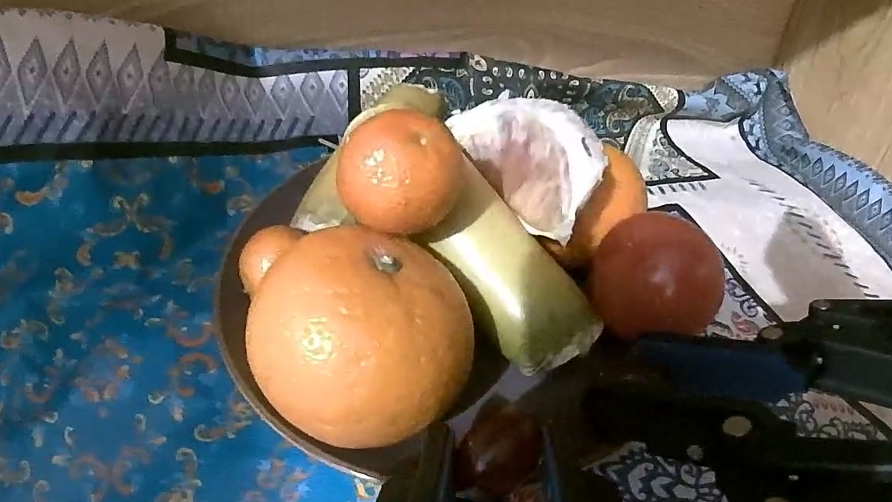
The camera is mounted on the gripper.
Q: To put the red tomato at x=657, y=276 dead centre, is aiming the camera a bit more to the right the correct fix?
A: yes
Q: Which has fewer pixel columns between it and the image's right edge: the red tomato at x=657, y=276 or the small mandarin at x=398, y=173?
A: the red tomato
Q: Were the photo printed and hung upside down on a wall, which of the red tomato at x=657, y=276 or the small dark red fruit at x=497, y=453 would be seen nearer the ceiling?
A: the small dark red fruit
